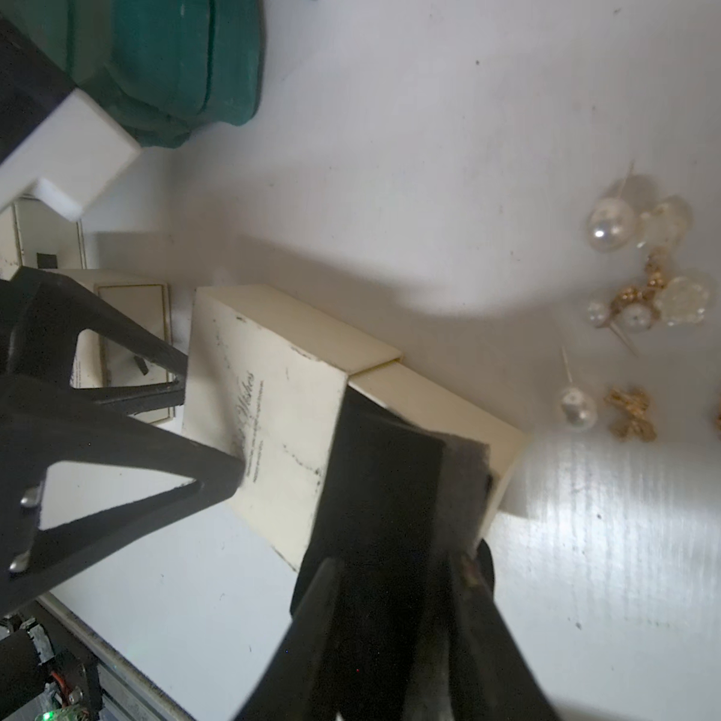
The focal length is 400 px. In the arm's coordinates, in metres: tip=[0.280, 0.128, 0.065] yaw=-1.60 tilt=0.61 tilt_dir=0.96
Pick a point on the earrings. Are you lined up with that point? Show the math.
Earrings: pixel (677, 312)
Where the gripper would land, going straight down: (465, 486)
Error right in the image ~ 0.056 m
Error up in the image ~ 0.060 m
Image right, in the arm's axes = (cos(yaw), sin(yaw)) = (cos(-1.60), sin(-1.60)) = (-0.029, -1.000)
Image up, in the arm's axes = (-sin(yaw), cos(yaw)) = (1.000, -0.029)
Move = error right * image right + error up * image up = 0.056 * (-0.029, -1.000) + 0.060 * (1.000, -0.029) = (0.058, -0.058) m
New position = tip + move = (0.280, 0.128) + (0.058, -0.058) = (0.338, 0.070) m
Distance to move = sqrt(0.058**2 + (-0.058)**2) = 0.082 m
Lined up (within 0.02 m)? 0.082 >= 0.02, so no
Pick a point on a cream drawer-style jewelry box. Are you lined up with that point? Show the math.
Cream drawer-style jewelry box: pixel (264, 424)
Where the gripper would land, going straight down: (465, 486)
Error right in the image ~ -0.066 m
Error up in the image ~ 0.019 m
Image right, in the arm's axes = (cos(yaw), sin(yaw)) = (cos(-1.60), sin(-1.60)) = (-0.029, -1.000)
Image up, in the arm's axes = (-sin(yaw), cos(yaw)) = (1.000, -0.029)
Move = error right * image right + error up * image up = -0.066 * (-0.029, -1.000) + 0.019 * (1.000, -0.029) = (0.021, 0.065) m
New position = tip + move = (0.280, 0.128) + (0.021, 0.065) = (0.301, 0.193) m
Distance to move = sqrt(0.021**2 + 0.065**2) = 0.068 m
Lined up (within 0.02 m)? 0.068 >= 0.02, so no
